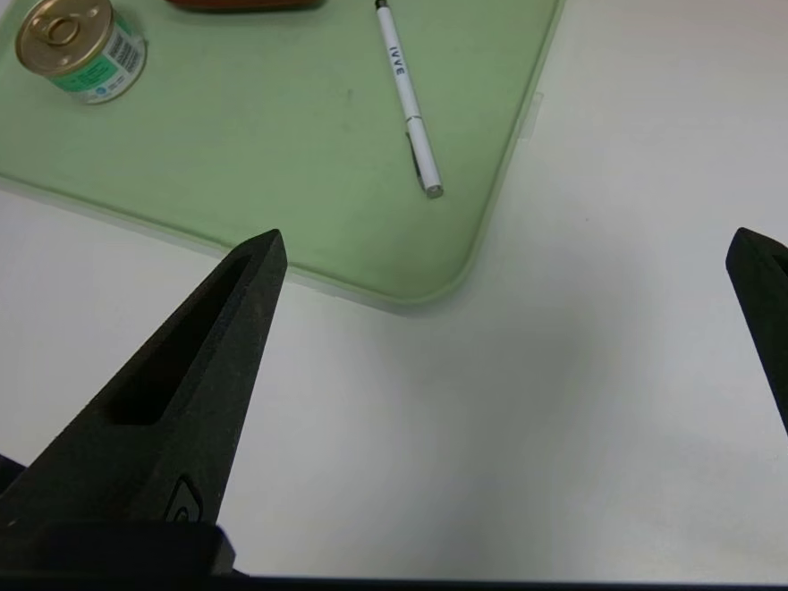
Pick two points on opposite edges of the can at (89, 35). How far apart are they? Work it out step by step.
Actual span ≈ 6.3 cm
Opposite edges: (57, 87), (111, 1)
Span in pixels = √((111 − 57)² + (87 − 1)²) = 102 px
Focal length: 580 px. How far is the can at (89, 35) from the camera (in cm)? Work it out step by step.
Depth = focal length × actual span ÷ span in pixels = 580 × 6.3 ÷ 102 = 35.8 cm
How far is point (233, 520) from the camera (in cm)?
28.3
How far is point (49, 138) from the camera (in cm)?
37.5
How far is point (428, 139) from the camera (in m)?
0.32
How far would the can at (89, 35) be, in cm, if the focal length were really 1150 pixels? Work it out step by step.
Depth = focal length × actual span ÷ span in pixels = 1150 × 6.3 ÷ 102 = 71.0 cm
